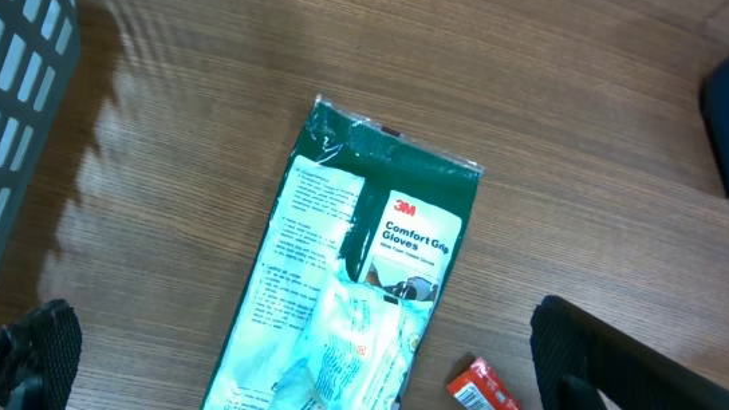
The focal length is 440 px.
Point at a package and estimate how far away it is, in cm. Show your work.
Pixel: (373, 208)
Opposite edges: (259, 252), (432, 312)
Apparent size = √((432 - 259)² + (312 - 252)²) = 183 px
True size ≈ 12.6 cm
Distance = focal length · true size / apparent size = 440 · 12.6 / 183 = 30.3 cm
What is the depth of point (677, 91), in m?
0.36
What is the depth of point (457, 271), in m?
0.32
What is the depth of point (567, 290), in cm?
33.0
